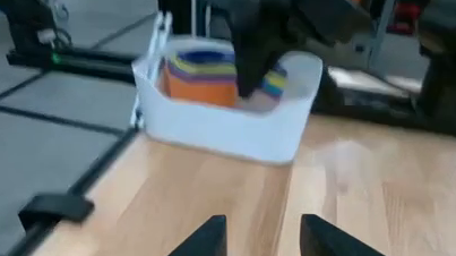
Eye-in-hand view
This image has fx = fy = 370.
Right now, the white basket @ x=249, y=135 is 0.266 m from the gripper tips.
